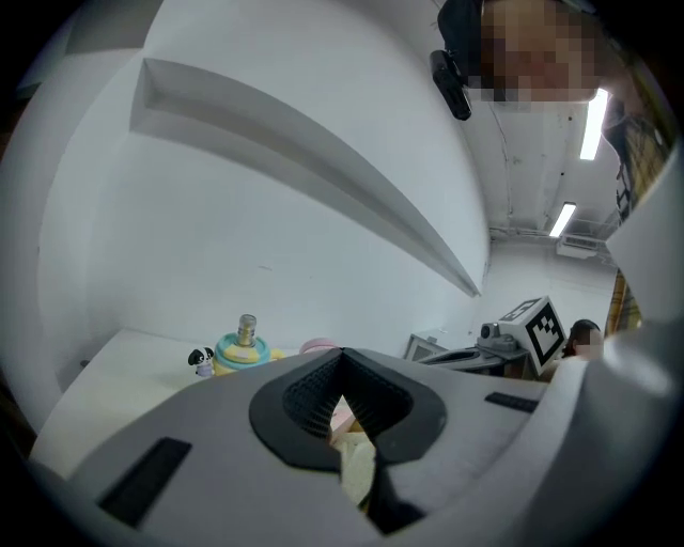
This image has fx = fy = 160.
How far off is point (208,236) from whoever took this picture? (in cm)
38.0 cm
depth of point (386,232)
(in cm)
82.3 cm
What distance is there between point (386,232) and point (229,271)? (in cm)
72.7 cm
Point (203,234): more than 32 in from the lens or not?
no
